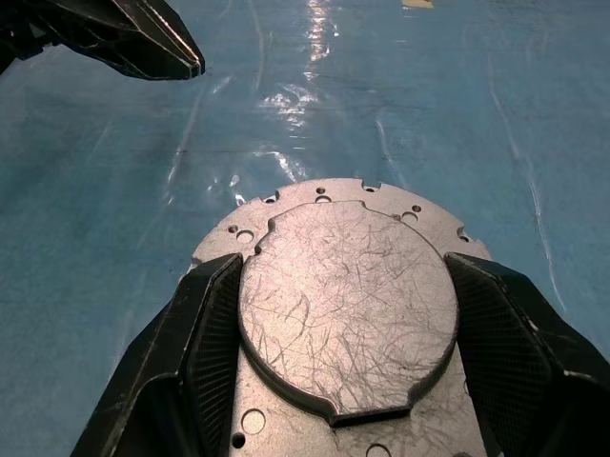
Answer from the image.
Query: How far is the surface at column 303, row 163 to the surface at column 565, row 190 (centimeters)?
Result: around 12.2 cm
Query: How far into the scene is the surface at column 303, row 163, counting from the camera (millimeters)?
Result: around 180 mm
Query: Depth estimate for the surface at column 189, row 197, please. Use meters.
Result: around 0.165 m
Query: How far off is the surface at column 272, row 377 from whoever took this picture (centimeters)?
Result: around 7.6 cm
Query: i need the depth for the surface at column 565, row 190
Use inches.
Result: around 6.7 in
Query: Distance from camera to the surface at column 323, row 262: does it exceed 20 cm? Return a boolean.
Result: false
